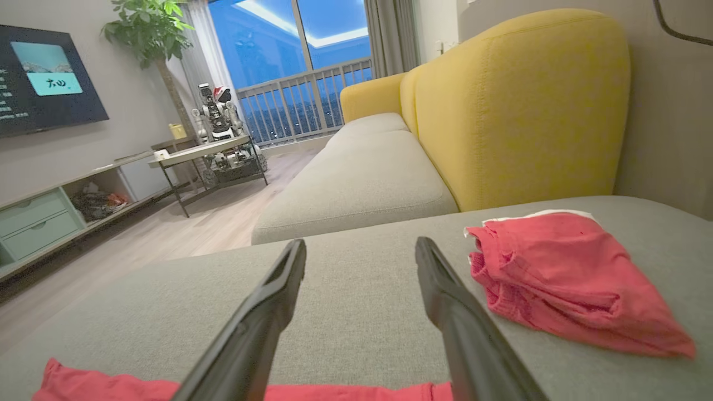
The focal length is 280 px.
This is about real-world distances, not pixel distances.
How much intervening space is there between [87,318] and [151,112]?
3.482 m

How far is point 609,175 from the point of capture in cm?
54.8

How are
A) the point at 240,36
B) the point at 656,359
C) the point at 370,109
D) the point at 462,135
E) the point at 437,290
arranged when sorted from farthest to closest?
the point at 240,36
the point at 370,109
the point at 462,135
the point at 656,359
the point at 437,290

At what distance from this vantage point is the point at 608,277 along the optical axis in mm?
243

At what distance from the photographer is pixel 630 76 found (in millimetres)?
496

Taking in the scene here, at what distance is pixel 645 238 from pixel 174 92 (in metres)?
4.084

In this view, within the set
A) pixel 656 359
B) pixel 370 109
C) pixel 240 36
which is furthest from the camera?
pixel 240 36

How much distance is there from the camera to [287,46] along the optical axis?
3521mm

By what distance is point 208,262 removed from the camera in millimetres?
519

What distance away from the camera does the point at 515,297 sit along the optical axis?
0.251 m

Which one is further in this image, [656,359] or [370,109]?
[370,109]

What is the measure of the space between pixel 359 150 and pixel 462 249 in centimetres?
87.4

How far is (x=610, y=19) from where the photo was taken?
1.562 feet

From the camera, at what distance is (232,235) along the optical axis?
5.194 feet

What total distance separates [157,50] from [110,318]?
12.293 feet

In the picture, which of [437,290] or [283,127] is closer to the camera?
[437,290]

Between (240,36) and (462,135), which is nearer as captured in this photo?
(462,135)

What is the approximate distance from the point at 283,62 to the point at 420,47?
5.825 feet

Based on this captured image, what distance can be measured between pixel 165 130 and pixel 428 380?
3.927 m

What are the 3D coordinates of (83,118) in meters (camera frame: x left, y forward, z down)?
(2.422, 2.355, -0.721)

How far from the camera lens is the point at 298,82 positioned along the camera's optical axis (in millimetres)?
3677

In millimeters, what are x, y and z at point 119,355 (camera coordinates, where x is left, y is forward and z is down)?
(295, 331, 193)

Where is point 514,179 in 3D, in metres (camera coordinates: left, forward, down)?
(-0.333, 0.577, -0.044)
